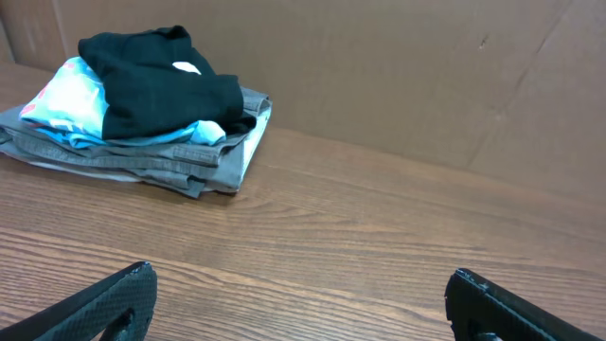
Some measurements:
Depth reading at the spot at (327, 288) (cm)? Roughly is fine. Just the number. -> 31
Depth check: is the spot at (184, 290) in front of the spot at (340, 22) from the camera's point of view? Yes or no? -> yes
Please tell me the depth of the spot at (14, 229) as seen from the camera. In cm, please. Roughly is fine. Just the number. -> 28
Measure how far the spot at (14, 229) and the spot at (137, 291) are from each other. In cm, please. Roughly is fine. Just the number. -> 29
